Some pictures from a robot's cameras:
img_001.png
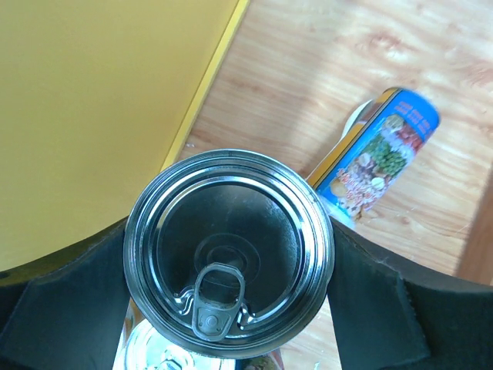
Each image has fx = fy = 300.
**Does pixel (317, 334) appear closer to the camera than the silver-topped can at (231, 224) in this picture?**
No.

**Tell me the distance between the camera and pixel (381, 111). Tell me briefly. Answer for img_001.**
11.4 inches, roughly.

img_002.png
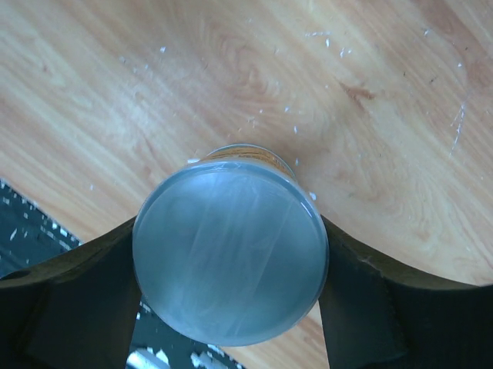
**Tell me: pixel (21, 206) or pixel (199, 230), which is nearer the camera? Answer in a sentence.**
Pixel (199, 230) is nearer.

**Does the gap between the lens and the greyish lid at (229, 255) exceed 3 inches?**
Yes.

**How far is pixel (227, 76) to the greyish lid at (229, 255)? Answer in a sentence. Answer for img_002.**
My estimate is 4.8 inches.

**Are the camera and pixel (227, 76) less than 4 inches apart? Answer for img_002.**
No.

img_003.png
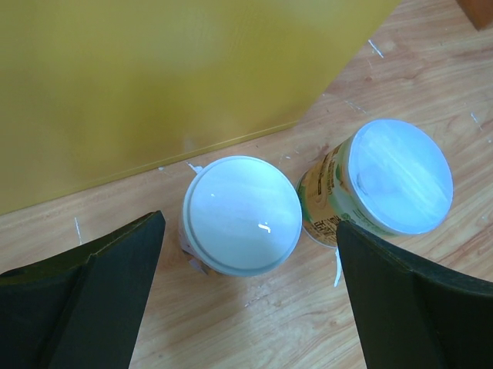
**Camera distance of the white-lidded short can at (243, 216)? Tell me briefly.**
Looks like 6.2 inches.

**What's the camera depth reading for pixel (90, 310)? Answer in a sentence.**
It's roughly 3.3 inches from the lens.

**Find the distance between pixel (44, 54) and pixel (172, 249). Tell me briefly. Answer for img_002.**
Somewhere around 6.4 inches.

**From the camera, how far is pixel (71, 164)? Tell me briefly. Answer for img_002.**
Looks like 7.9 inches.

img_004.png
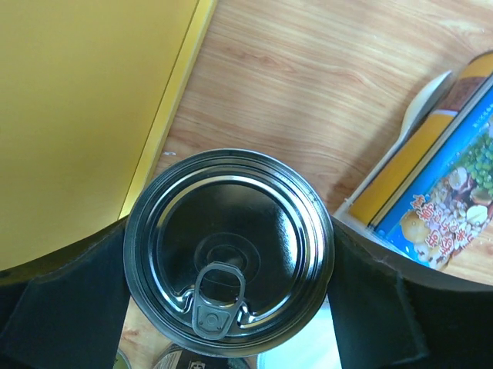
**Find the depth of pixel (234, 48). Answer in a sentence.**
It's about 8.8 inches away.

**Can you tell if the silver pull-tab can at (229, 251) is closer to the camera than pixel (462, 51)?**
Yes.

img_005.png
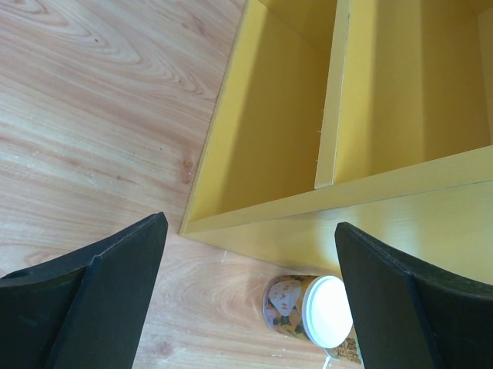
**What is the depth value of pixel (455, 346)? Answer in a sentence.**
That's 2.4 inches.

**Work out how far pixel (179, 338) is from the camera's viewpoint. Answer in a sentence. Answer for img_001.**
It's about 4.6 inches away.

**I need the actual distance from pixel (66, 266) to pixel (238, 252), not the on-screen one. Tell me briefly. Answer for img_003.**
Close to 3.3 inches.

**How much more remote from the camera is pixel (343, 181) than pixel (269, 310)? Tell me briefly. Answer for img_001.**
6.3 inches more distance.

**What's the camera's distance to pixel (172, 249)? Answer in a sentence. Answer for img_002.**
Pixel (172, 249) sits about 4.1 inches away.

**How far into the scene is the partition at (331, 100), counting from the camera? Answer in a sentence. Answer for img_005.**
The partition at (331, 100) sits about 6.9 inches away.

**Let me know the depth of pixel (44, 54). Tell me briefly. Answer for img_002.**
7.2 inches from the camera.

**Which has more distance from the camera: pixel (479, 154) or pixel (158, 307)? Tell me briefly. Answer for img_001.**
Pixel (479, 154), by depth.

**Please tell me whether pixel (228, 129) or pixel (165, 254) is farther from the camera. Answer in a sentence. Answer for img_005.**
Pixel (228, 129) is more distant.

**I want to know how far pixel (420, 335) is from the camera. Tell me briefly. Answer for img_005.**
Somewhere near 2.9 inches.

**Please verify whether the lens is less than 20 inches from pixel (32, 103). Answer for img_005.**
Yes.

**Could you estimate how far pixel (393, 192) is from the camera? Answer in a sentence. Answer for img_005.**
I'd say 4.6 inches.

